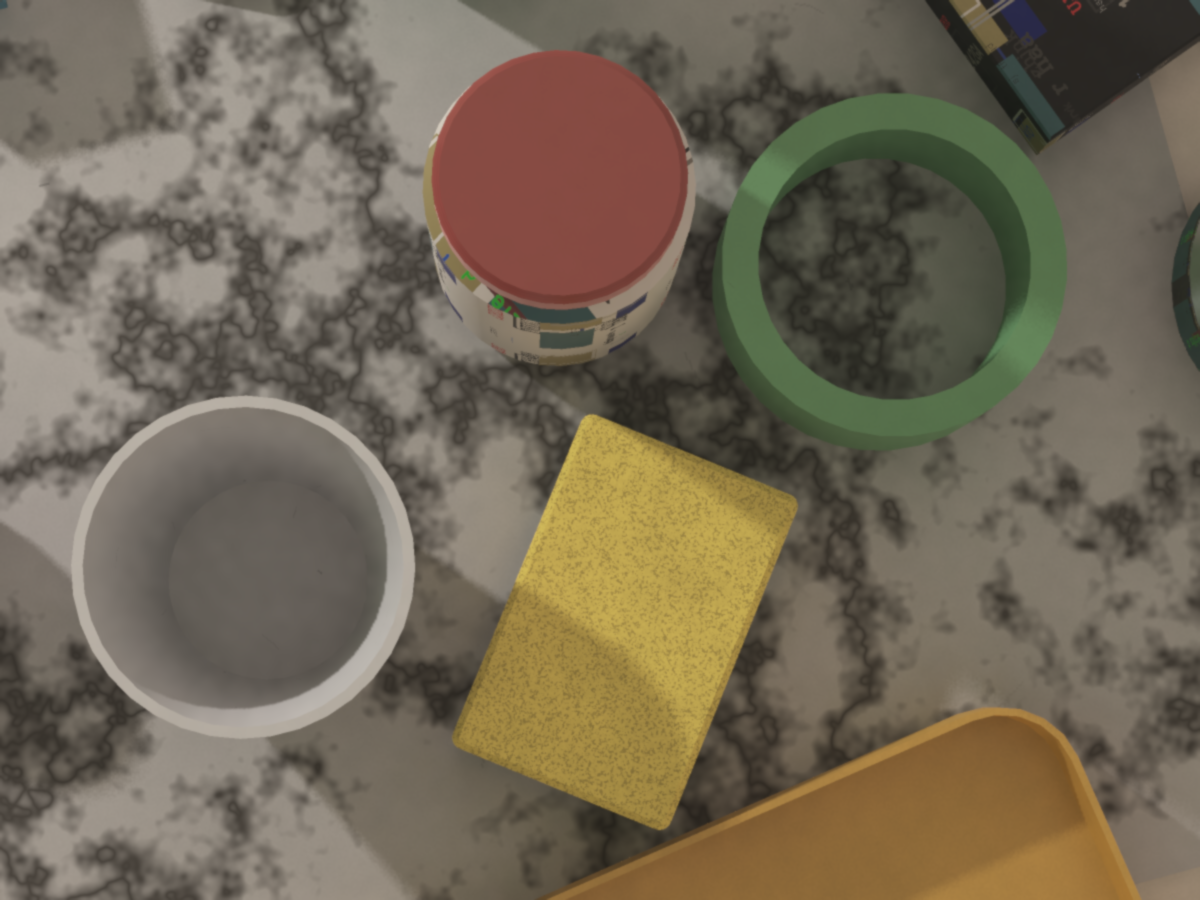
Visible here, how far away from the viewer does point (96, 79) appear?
958 mm

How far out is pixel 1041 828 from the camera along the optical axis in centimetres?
94.3

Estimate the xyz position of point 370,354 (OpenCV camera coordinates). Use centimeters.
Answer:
(-6.7, -2.8, 95.3)

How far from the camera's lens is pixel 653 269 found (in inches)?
33.32

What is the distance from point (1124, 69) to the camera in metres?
0.938

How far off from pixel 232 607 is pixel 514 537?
0.275 feet

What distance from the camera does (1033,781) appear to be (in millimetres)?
944

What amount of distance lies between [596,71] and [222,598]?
0.680 ft

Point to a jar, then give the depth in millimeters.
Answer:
[558, 206], 830 millimeters

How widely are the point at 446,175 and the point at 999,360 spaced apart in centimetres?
17.5

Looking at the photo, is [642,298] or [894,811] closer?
[642,298]

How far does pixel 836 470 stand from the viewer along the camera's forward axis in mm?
953

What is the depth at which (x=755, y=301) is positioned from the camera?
0.908 metres

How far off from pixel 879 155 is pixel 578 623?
166mm

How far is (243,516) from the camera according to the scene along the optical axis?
0.944 meters

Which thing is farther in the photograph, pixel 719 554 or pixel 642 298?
pixel 719 554

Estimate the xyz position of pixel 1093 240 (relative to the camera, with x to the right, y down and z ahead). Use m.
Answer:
(0.145, -0.061, 0.960)
